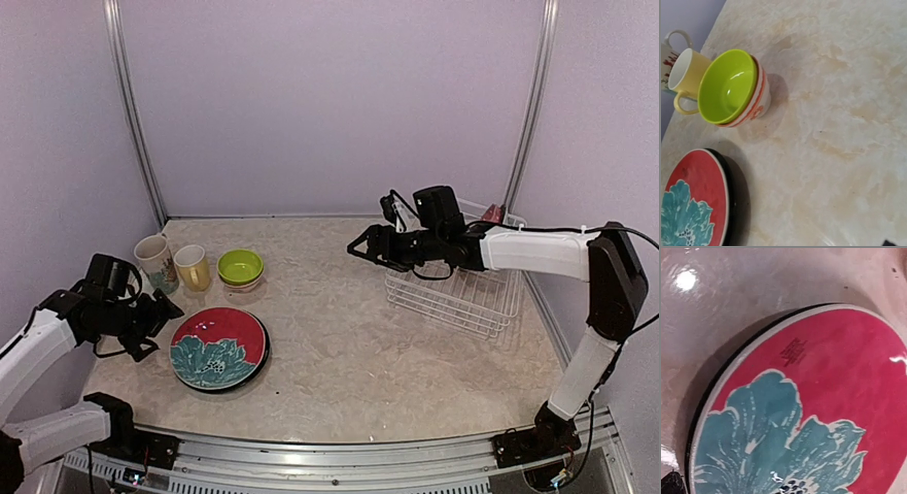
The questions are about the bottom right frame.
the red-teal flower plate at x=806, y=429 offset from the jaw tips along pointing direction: 9 cm
